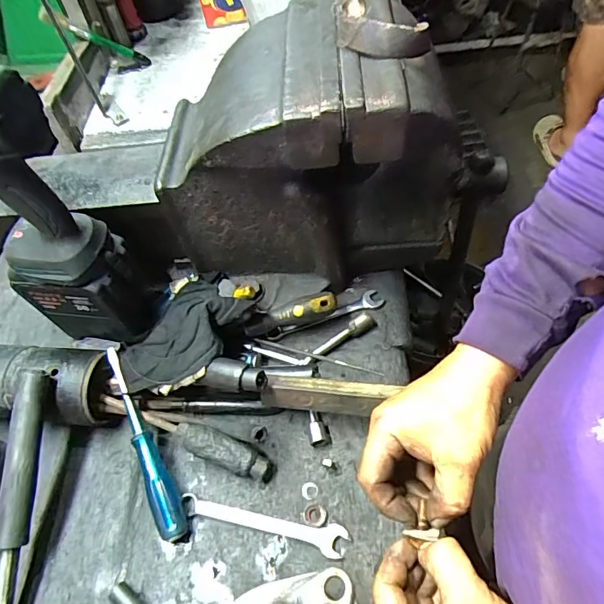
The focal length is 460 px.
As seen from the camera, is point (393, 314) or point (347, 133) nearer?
point (347, 133)

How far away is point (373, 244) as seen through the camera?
1.783 ft

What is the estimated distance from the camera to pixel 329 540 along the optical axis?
426mm

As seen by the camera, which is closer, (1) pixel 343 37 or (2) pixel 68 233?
(1) pixel 343 37

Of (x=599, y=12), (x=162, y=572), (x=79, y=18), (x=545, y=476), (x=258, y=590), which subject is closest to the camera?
(x=545, y=476)

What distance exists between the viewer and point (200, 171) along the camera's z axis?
0.429 meters

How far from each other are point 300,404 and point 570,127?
5.878 feet

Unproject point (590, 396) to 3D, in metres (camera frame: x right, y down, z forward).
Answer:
(0.141, 0.046, 0.224)

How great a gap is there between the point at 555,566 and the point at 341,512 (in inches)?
9.58

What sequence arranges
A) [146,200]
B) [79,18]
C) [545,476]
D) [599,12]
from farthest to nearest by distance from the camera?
1. [599,12]
2. [79,18]
3. [146,200]
4. [545,476]

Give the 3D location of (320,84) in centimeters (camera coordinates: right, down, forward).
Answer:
(1.5, -17.3, 36.3)

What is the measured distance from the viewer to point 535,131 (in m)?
1.907

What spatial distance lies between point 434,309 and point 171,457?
31.54 inches

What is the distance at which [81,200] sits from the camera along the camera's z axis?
505 millimetres

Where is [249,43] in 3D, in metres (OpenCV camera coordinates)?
(-0.051, -0.253, 0.448)

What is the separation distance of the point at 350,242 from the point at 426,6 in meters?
1.920

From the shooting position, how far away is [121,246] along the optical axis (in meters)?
0.500

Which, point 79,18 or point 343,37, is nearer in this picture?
point 343,37

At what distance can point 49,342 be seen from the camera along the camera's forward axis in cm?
60.0

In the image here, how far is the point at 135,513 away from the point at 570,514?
1.308 feet

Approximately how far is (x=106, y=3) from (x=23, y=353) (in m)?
0.705

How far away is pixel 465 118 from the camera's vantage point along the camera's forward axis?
1743 millimetres

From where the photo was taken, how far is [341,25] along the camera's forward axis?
0.379m
